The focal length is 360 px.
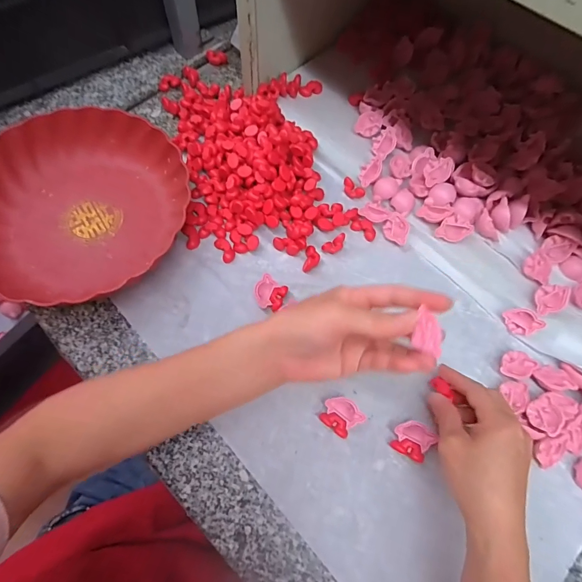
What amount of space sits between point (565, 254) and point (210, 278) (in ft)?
1.28

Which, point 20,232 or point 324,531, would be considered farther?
point 20,232

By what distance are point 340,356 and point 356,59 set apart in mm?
453

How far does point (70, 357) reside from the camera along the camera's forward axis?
357 millimetres

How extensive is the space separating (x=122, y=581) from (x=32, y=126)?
0.51 metres

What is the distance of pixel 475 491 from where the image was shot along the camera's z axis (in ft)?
0.84

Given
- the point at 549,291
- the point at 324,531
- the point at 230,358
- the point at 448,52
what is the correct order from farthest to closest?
the point at 448,52 > the point at 549,291 > the point at 324,531 > the point at 230,358

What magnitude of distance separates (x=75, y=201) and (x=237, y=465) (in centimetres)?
36.3

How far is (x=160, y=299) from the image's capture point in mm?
384

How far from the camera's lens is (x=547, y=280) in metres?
0.39

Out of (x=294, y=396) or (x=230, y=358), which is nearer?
(x=230, y=358)

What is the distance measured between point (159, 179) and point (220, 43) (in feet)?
0.86

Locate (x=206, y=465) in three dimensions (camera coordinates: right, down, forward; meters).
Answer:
(-0.079, 0.165, 0.324)

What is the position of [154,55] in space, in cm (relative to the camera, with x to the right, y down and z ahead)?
(-19.9, -33.8, 53.2)

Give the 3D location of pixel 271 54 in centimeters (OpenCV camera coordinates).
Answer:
(-2.6, -29.1, 46.2)

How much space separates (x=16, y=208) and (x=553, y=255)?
24.07 inches

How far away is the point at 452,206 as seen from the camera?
417 millimetres

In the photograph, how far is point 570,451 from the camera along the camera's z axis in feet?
1.13

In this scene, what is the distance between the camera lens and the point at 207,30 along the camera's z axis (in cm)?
54.8

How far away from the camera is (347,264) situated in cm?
41.9

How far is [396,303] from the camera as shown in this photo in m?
0.28

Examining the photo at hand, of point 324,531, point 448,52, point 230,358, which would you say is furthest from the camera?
point 448,52

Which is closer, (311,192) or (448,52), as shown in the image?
(311,192)
